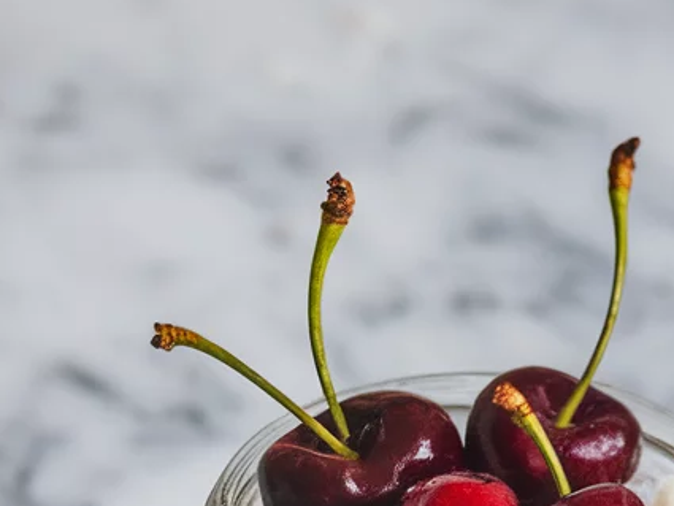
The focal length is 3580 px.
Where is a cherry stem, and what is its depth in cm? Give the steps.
Location: (617, 267)
Edge pixels: (570, 425), (635, 138)
Size in the image = sqrt((635 - 570)^2 + (425 - 138)^2) = 294 px
Physical size ≈ 4.2 cm
Depth = focal length * physical size / size in the image = 3580 * 4.2 / 294 = 51.1 cm
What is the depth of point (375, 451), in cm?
49.8
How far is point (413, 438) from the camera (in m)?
0.498
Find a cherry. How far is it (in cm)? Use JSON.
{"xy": [343, 435], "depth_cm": 50.4}
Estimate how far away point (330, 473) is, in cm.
49.3
